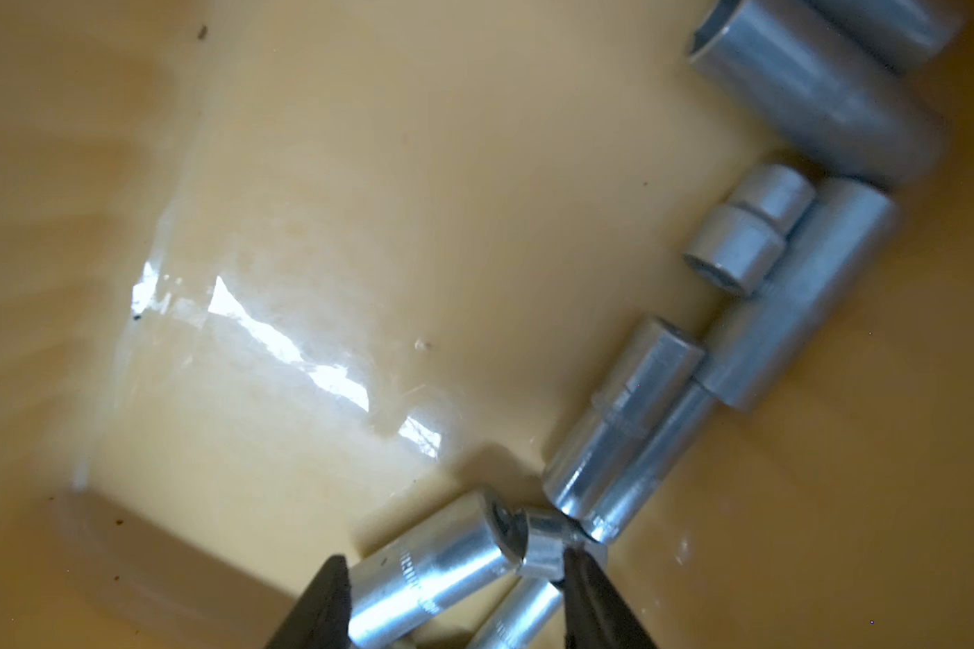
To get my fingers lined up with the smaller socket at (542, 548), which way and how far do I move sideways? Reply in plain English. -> Estimate: 19 mm right.
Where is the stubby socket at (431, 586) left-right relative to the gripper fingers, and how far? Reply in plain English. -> It's 9 mm left.
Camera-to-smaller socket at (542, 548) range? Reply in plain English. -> Approximately 118 mm.
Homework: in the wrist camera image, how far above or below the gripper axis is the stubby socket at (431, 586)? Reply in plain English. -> It's 20 mm down.
